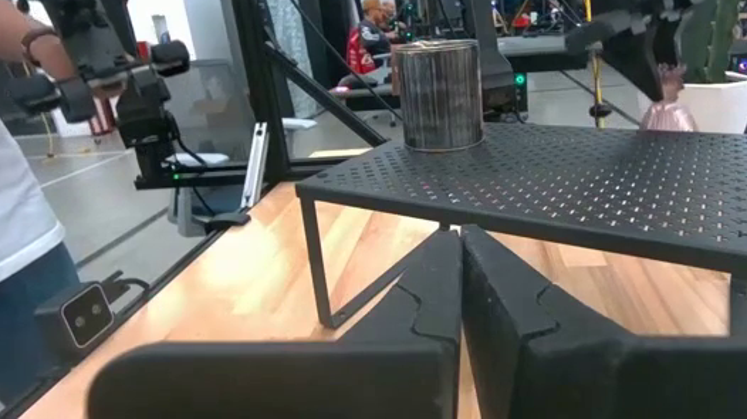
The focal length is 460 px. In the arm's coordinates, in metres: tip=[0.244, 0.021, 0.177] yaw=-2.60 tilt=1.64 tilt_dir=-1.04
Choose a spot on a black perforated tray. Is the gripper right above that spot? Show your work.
Black perforated tray: at (678, 198)
Going straight down, the gripper lands: below the picture
Error right in the picture ≈ 0.137 m
Error up in the picture ≈ 0.152 m
Picture right, in the arm's axes = (cos(yaw), sin(yaw)) = (cos(-2.60), sin(-2.60)) = (-0.857, -0.516)
Picture up, in the arm's axes = (-sin(yaw), cos(yaw)) = (0.516, -0.857)
Move = error right · picture right + error up · picture up = 0.137 · (-0.857, -0.516) + 0.152 · (0.516, -0.857) = (-0.039, -0.201) m
New position = tip + move = (0.244, 0.021) + (-0.039, -0.201) = (0.205, -0.180) m
Distance to move = √((-0.039)² + (-0.201)²) = 0.205 m
Lined up (within 0.02 m)? 0.205 ≥ 0.02, so no
